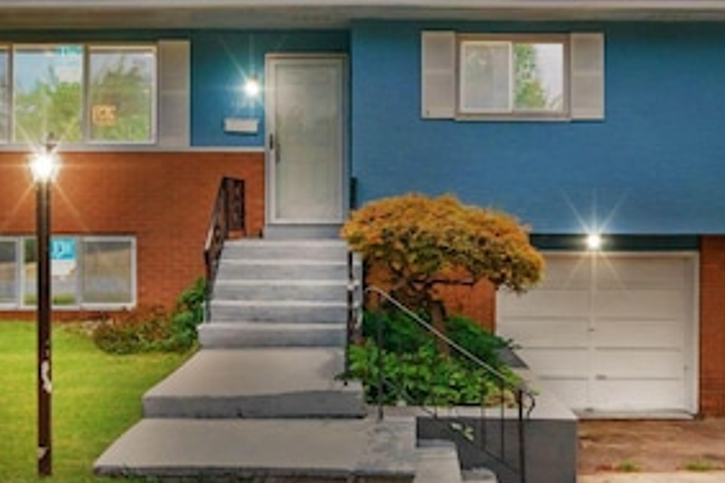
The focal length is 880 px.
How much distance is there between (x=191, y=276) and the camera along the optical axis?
42.9ft

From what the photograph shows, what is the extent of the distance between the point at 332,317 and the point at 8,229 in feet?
19.1

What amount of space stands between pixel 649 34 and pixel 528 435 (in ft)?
23.5

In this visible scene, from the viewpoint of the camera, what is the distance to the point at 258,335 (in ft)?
32.2

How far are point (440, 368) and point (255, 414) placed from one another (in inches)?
86.8

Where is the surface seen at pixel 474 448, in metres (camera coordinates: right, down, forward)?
(0.98, 1.80, 7.63)

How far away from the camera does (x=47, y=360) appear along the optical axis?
6055 mm

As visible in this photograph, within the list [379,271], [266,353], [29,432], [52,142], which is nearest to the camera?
[52,142]

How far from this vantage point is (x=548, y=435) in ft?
25.3

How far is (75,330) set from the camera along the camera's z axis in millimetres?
12201

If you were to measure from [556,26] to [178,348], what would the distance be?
6855 millimetres

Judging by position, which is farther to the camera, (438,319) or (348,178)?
(348,178)

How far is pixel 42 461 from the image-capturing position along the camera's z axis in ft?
19.3

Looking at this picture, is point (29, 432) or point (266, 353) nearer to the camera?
point (29, 432)

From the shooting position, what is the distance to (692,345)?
13.2 metres

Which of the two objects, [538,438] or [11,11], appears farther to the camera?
[11,11]

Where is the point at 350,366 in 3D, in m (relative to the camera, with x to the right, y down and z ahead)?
(-0.10, 1.19, 8.43)

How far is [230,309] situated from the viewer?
33.7 ft

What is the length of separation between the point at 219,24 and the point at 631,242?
6903mm

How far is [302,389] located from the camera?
756 centimetres

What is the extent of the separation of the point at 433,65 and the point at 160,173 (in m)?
4.31

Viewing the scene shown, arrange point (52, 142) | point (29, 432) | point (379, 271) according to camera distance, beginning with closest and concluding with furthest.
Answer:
point (52, 142) < point (29, 432) < point (379, 271)

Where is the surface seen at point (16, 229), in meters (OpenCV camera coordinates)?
(-5.11, -0.17, 13.14)
